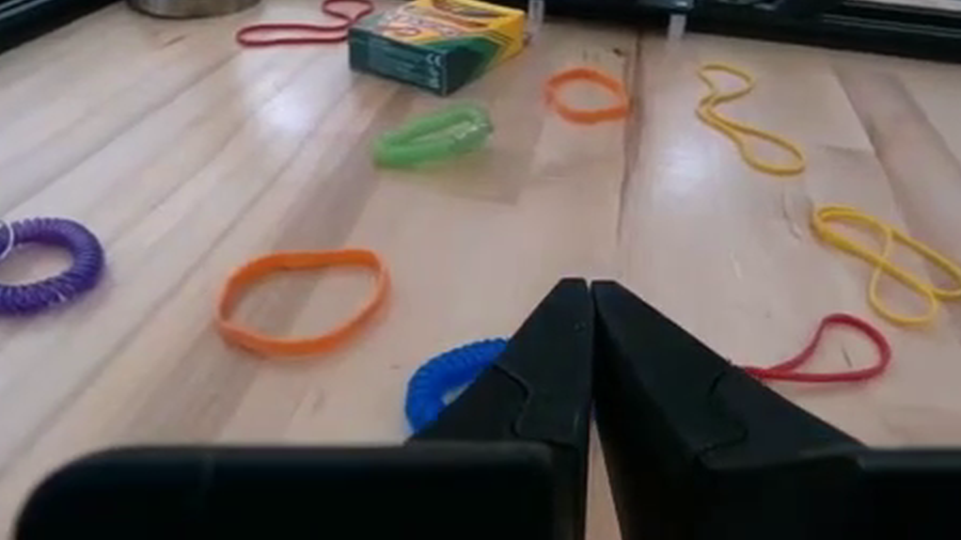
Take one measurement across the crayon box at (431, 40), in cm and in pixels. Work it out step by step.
Real size ≈ 9.3 cm
Edges: (360, 23), (506, 58)
Size in the image = √((506 − 360)² + (58 − 23)²) = 150 px
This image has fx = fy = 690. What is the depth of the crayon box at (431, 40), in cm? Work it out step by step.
Depth = focal length × real size / size in the image = 690 × 9.3 / 150 = 42.8 cm
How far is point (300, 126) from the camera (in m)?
0.370
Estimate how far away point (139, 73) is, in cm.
41.6
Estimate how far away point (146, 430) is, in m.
0.206
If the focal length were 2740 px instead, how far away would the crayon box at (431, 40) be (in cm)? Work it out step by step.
Depth = focal length × real size / size in the image = 2740 × 9.3 / 150 = 169.9 cm
